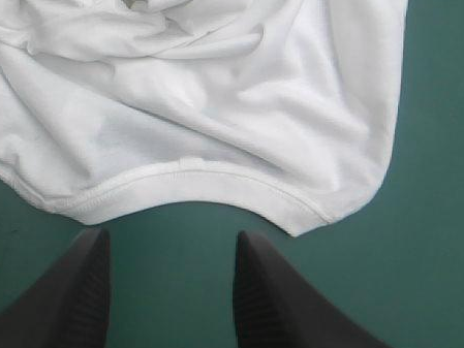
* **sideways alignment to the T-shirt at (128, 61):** Left by 3 cm
